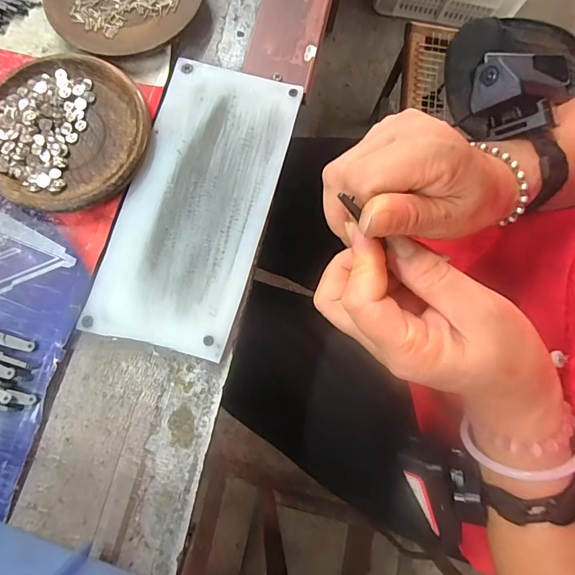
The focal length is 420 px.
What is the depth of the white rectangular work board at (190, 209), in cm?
27.9
